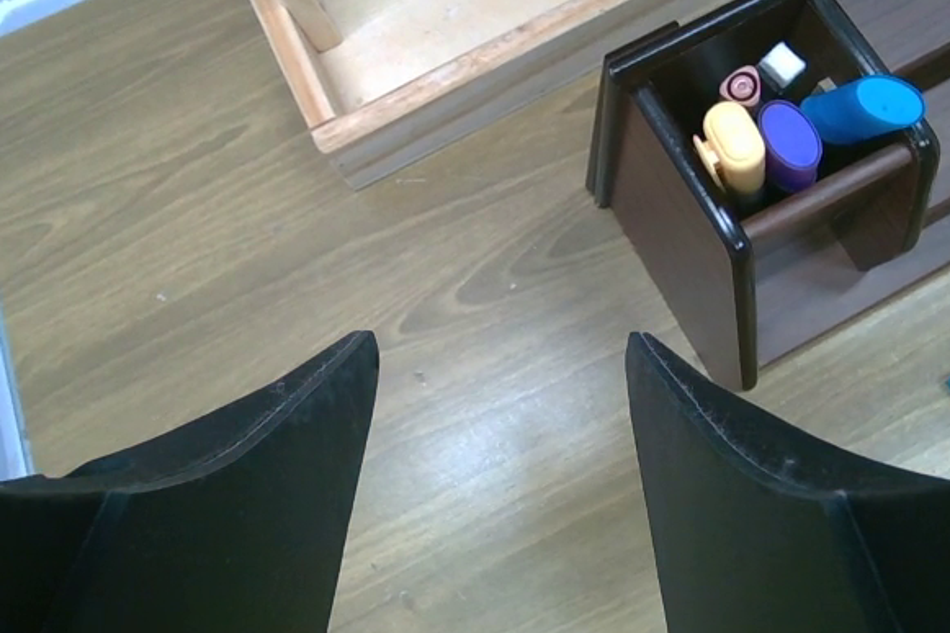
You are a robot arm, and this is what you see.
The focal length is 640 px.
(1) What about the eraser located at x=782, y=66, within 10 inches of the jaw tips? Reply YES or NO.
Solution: YES.
